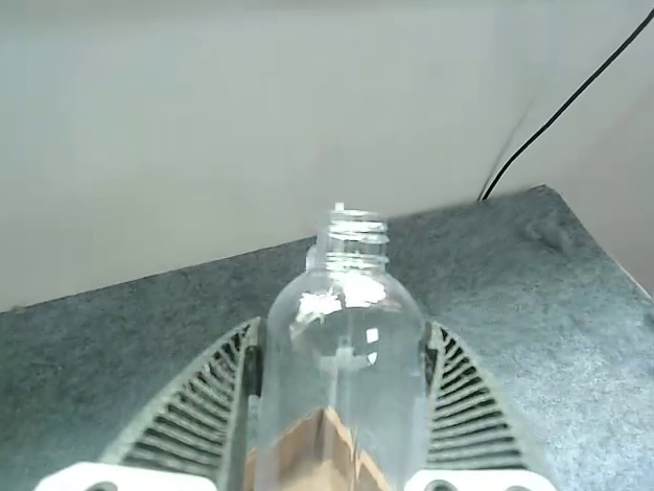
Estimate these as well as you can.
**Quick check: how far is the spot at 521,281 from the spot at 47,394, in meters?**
Around 0.374 m.

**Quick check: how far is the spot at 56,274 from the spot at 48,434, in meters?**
Around 0.114 m.

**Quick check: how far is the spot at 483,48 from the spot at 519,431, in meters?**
Around 0.317 m.

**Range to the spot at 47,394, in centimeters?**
The spot at 47,394 sits about 32.8 cm away.

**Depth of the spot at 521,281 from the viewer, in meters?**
Approximately 0.404 m.

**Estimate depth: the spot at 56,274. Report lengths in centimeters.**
Maybe 35.9 cm.

